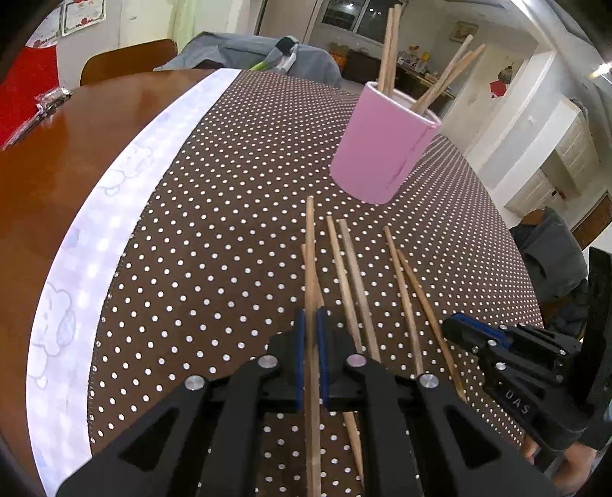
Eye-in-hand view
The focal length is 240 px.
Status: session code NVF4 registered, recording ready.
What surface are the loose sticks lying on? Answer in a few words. A brown cloth with white dots
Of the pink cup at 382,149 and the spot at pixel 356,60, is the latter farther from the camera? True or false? true
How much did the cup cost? The photo can't tell me what the cup cost.
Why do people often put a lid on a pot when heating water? A lid keeps heat in, so the water boils sooner.
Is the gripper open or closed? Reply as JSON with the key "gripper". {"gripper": "closed"}
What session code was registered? The registered session code is NVF4.
